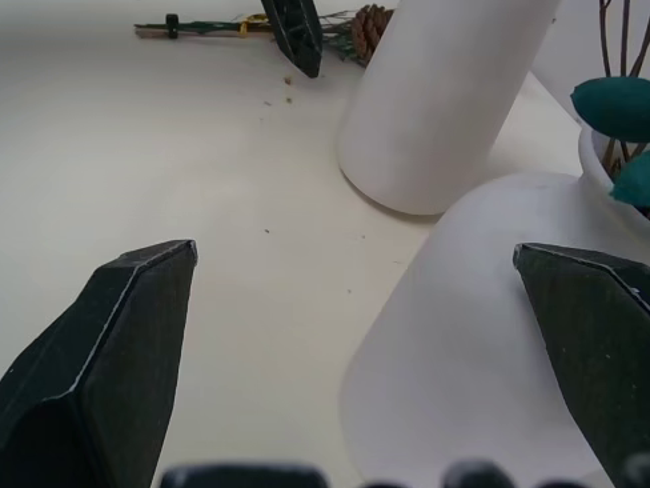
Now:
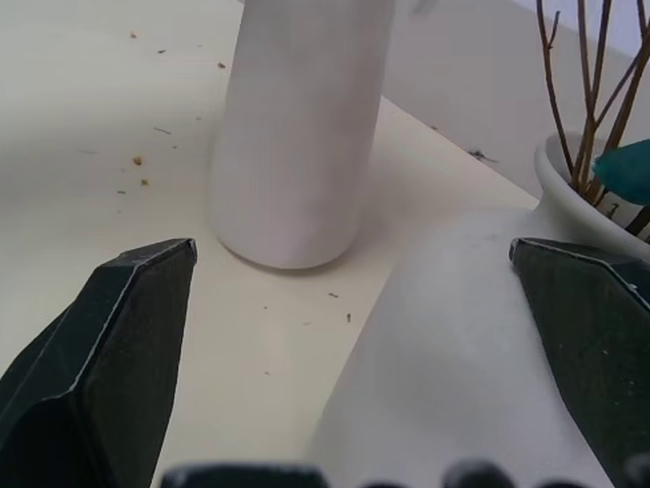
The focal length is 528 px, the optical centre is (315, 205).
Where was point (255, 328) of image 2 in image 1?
[350, 253]
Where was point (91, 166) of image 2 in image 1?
[246, 77]
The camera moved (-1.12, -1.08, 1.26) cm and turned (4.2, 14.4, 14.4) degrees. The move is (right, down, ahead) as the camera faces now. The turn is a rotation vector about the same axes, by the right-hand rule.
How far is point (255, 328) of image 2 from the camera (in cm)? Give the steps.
Same point in image 1: (350, 253)
Lens distortion: small
With the camera's turn undone = (350, 253) rotated by (-4.2, -14.4, -14.4) degrees = (233, 299)
Disparity in y = 299 − 328 = -29 px
Pixels from centre = 299 − 205 = 94 px
Depth = (focal length × move down − pixels from centre × move ahead) ÷ disparity = (528 × (-1.08) − 94 × 1.26) ÷ (-29) = (-570.24 − 118.44) ÷ (-29) = -688.68 ÷ (-29) = 23.7 cm
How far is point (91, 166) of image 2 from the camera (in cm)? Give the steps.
Same point in image 1: (246, 77)
Lens distortion: small
With the camera's turn undone = (246, 77) rotated by (-4.2, -14.4, -14.4) degrees = (79, 149)
Disparity in y = 149 − 166 = -17 px
Pixels from centre = 149 − 205 = -56 px
Depth = (focal length × move down − pixels from centre × move ahead) ÷ disparity = (528 × (-1.08) − (-56) × 1.26) ÷ (-17) = (-570.24 − (-70.56)) ÷ (-17) = -499.68 ÷ (-17) = 29.4 cm
